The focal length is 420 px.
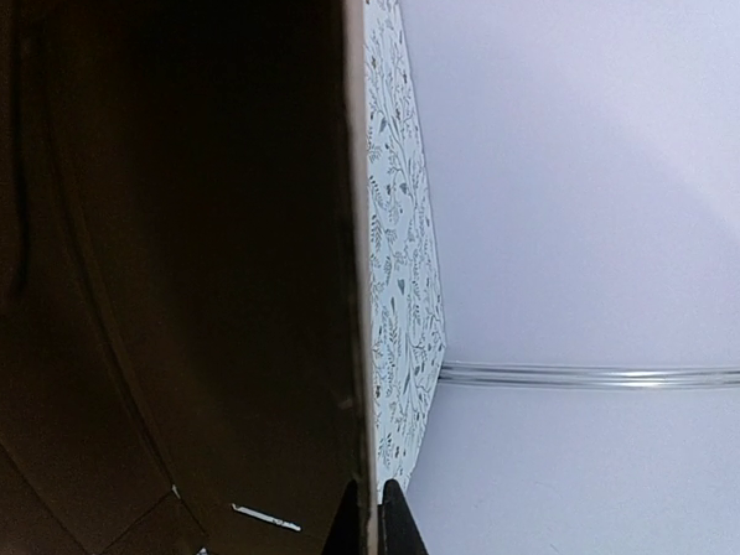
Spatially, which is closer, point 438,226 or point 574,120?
point 574,120

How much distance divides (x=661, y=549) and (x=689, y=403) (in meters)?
0.316

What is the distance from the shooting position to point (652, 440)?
58.1cm

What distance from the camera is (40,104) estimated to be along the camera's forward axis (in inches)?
4.53

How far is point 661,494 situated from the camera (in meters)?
0.491

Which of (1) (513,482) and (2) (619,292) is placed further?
(2) (619,292)

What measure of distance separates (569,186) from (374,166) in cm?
33.0

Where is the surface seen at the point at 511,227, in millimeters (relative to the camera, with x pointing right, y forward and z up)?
(220, 632, 78)

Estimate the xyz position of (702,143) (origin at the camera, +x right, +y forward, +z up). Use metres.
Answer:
(0.478, 0.457, 0.194)

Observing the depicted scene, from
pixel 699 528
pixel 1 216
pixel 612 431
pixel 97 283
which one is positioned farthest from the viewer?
pixel 612 431

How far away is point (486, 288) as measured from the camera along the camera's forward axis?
706mm

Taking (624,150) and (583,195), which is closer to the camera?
(624,150)

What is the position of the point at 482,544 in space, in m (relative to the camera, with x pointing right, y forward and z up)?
(0.162, 0.507, -0.381)

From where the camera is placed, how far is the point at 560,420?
0.673 metres

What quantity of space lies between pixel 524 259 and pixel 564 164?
171 mm

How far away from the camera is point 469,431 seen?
0.697 meters

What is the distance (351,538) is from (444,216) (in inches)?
24.38

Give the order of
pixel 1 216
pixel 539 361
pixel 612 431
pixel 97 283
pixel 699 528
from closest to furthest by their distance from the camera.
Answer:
pixel 1 216
pixel 97 283
pixel 699 528
pixel 612 431
pixel 539 361

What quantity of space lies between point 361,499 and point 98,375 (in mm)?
131

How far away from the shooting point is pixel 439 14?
490 mm

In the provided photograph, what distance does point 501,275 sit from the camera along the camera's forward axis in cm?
68.5

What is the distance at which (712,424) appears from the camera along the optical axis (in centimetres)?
56.2

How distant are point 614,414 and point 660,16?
25.58 inches
